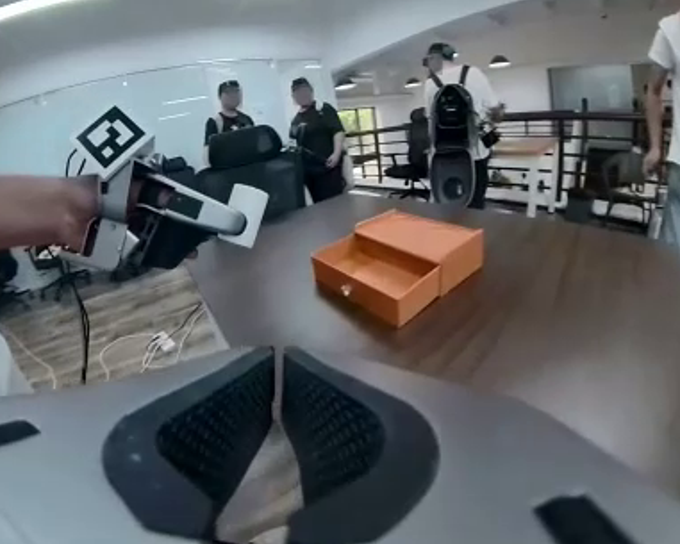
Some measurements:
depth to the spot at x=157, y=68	2.4 m
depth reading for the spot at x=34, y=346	1.4 m
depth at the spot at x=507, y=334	0.4 m
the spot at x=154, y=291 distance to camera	2.2 m
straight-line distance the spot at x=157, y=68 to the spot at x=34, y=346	3.7 m
